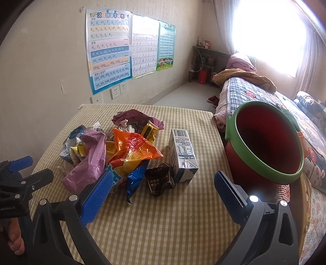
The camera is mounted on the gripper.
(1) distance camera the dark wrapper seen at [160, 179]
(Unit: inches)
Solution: 8.9 in.
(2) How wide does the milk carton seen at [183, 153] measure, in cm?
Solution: 5.4 cm.
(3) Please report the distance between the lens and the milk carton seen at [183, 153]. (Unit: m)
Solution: 0.237 m.
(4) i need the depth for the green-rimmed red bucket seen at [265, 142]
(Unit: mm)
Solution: 337 mm.
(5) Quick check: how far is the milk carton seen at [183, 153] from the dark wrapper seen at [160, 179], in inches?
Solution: 2.6 in.
